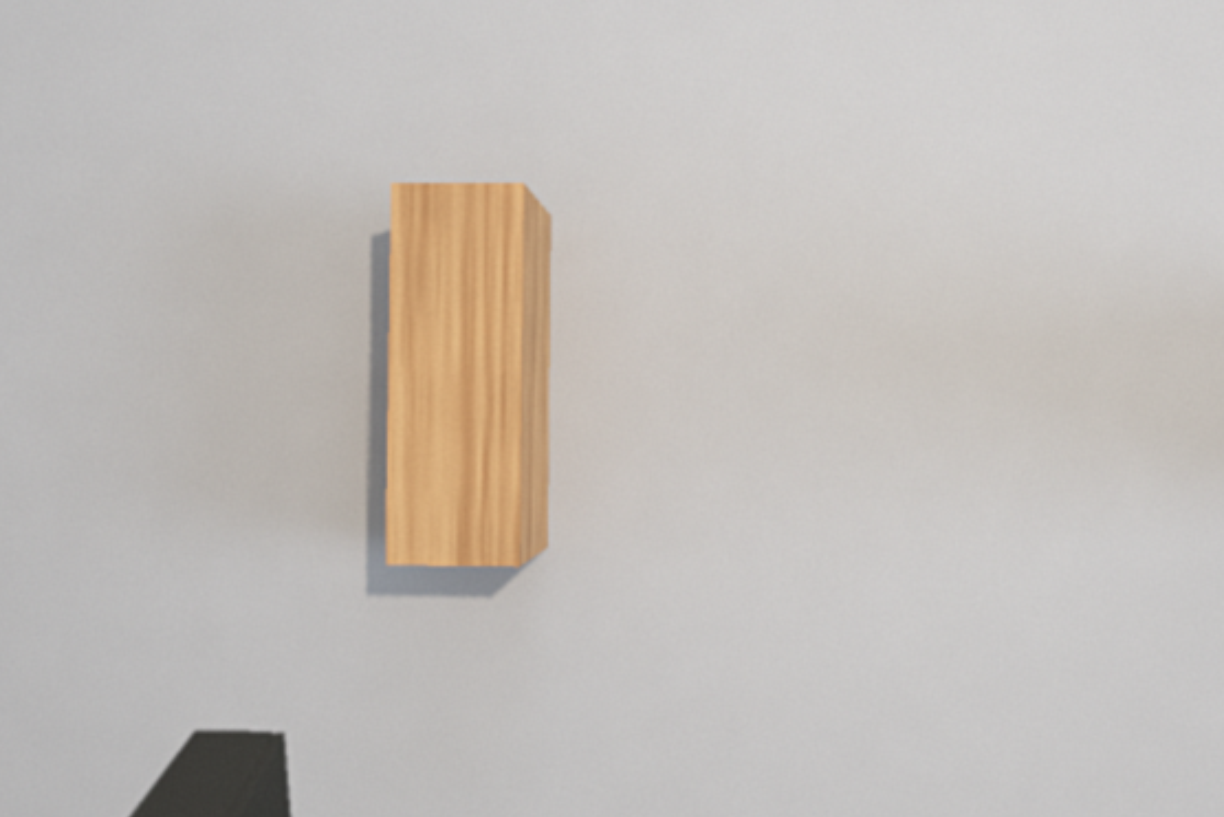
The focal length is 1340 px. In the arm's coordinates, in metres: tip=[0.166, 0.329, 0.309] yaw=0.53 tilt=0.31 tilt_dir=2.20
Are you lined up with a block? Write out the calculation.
Block: at (467, 375)
Going straight down, the gripper lands at: (749, 533)
Offset right in the image ≈ -0.068 m
Offset up in the image ≈ 0.041 m
Image right, in the arm's axes = (cos(yaw), sin(yaw)) = (cos(0.53), sin(0.53)) = (0.863, 0.506)
Image up, in the arm's axes = (-sin(yaw), cos(yaw)) = (-0.506, 0.863)
Move = offset right × image right + offset up × image up = -0.068 × (0.863, 0.506) + 0.041 × (-0.506, 0.863) = (-0.079, 0.001) m
Target = tip + move = (0.166, 0.329) + (-0.079, 0.001) = (0.087, 0.330) m
Length of the move = √((-0.079)² + 0.001²) = 0.079 m
Lined up (within 0.02 m)? 0.079 ≥ 0.02, so no
